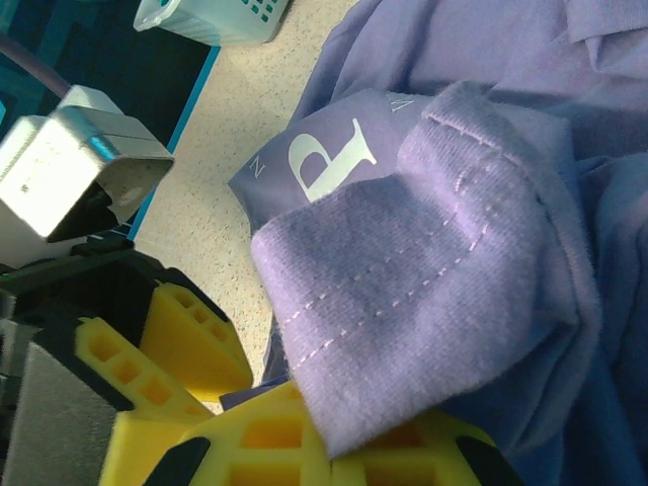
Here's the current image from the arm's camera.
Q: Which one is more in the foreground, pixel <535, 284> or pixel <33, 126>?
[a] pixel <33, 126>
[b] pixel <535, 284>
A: [b]
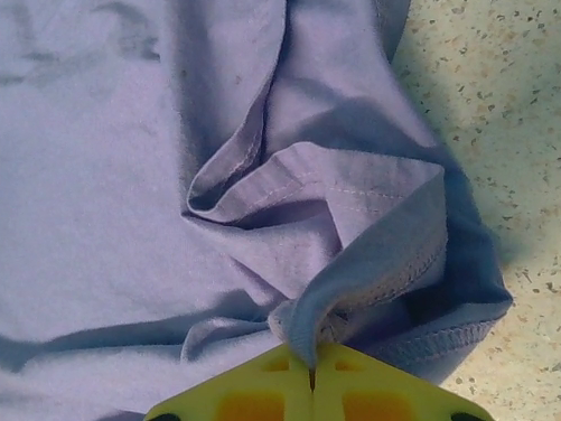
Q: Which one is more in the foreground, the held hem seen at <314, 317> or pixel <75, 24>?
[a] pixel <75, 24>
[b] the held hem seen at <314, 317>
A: [b]
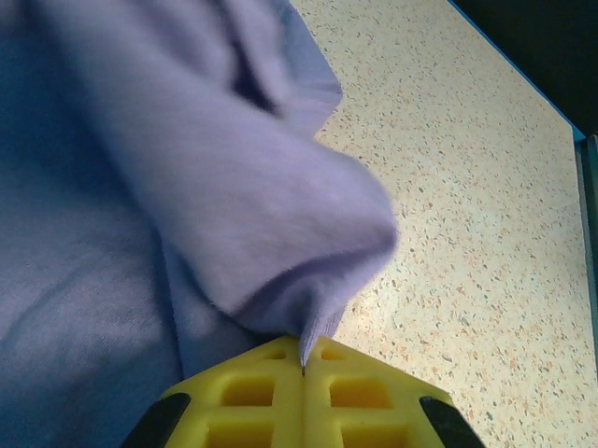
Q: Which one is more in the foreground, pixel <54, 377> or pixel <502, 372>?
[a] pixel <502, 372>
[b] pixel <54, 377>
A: [b]
